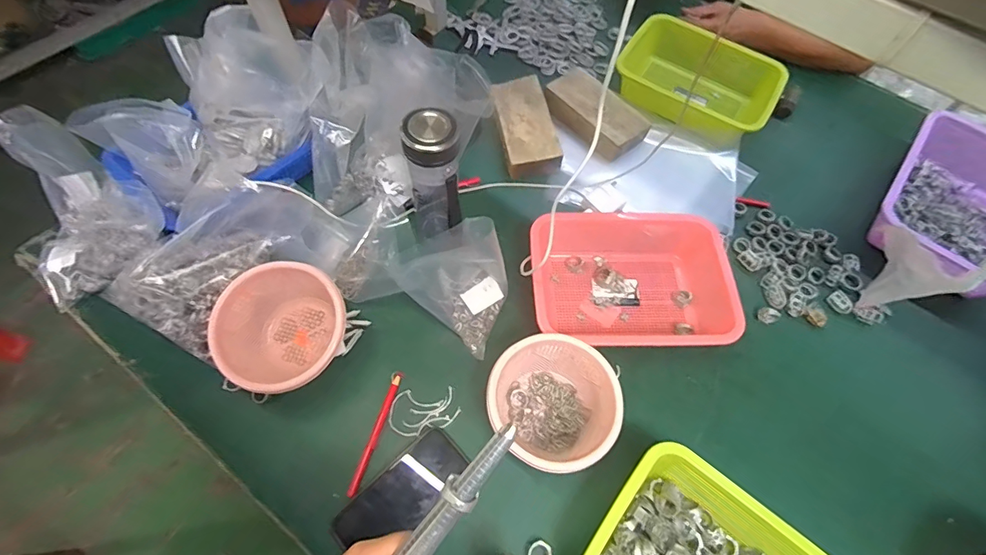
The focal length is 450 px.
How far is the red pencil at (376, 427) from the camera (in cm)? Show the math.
Edges: (399, 372), (349, 498)
Physical size parallel to the image plane ≈ 16.5 cm
Size in the image = √((399 - 349)² + (498 - 372)²) = 136 px
Depth = focal length × physical size / size in the image = 450 × 16.5 / 136 = 54.6 cm
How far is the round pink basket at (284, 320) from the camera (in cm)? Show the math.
Edges: (207, 328), (345, 328)
Physical size parallel to the image plane ≈ 16.9 cm
Size in the image = 345 - 207 = 138 px
Depth = focal length × physical size / size in the image = 450 × 16.9 / 138 = 55.1 cm
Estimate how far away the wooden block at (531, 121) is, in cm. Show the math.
Edges: (516, 78), (539, 176)
Physical size parallel to the image plane ≈ 17.2 cm
Size in the image = √((539 - 516)² + (176 - 78)²) = 101 px
Depth = focal length × physical size / size in the image = 450 × 17.2 / 101 = 76.6 cm
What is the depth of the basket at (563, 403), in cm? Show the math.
Edges: (554, 333), (554, 473)
Physical size parallel to the image plane ≈ 16.9 cm
Size in the image = 473 - 333 = 140 px
Depth = focal length × physical size / size in the image = 450 × 16.9 / 140 = 54.3 cm
